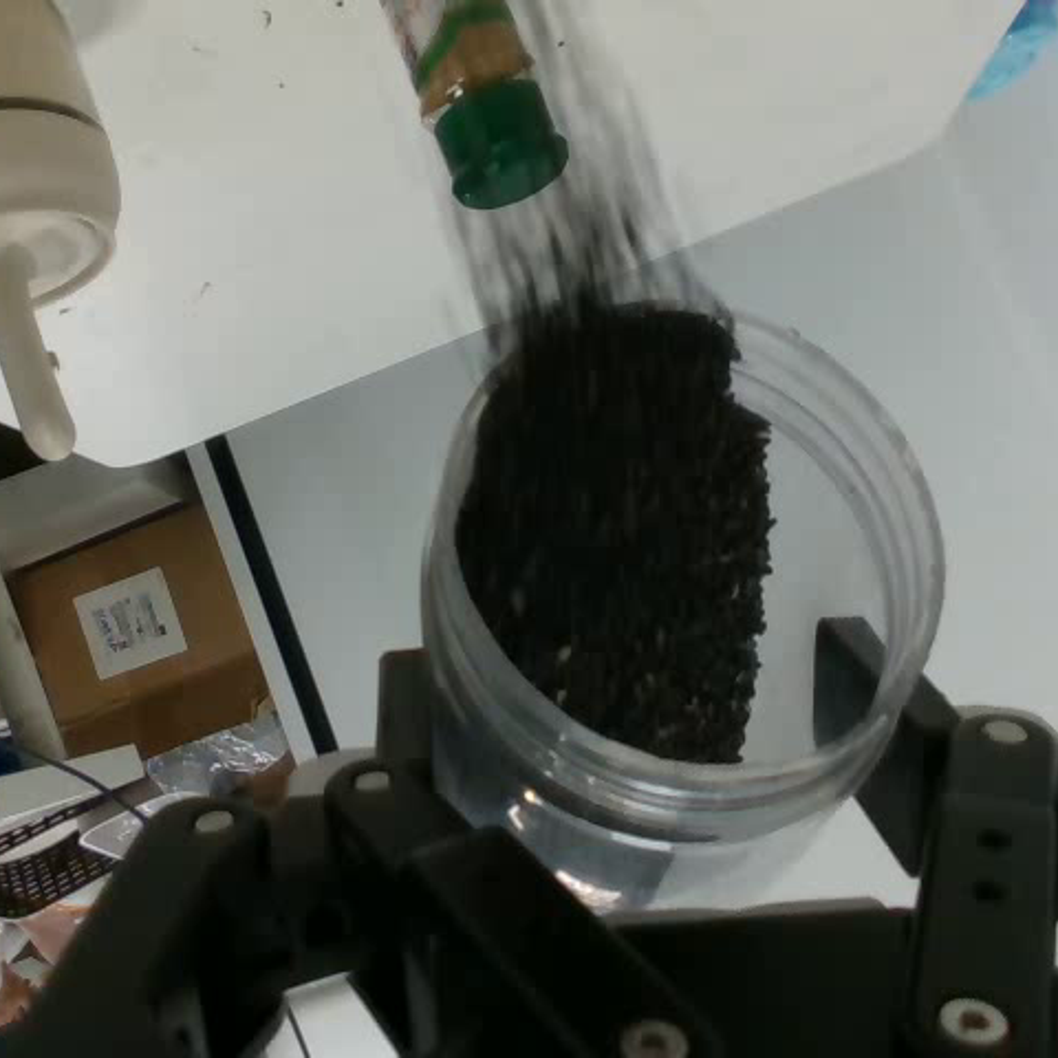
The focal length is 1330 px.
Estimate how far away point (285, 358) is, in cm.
81.4
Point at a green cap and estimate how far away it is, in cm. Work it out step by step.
Position in the image: (501, 144)
Opposite edges: (473, 91), (524, 197)
Span in pixels = √((524 - 473)² + (197 - 91)²) = 118 px
Real span ≈ 3.4 cm
Depth = focal length · real span / span in pixels = 1330 · 3.4 / 118 = 38.3 cm
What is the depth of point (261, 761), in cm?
144.6
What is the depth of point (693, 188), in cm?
78.6
